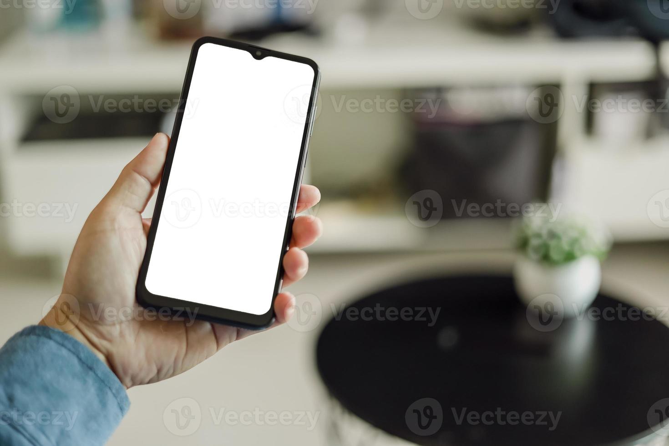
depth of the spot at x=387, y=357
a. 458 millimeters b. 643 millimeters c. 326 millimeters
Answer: b. 643 millimeters
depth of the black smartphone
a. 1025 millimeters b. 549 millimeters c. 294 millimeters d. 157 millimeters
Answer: b. 549 millimeters
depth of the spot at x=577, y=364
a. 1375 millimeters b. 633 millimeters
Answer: b. 633 millimeters
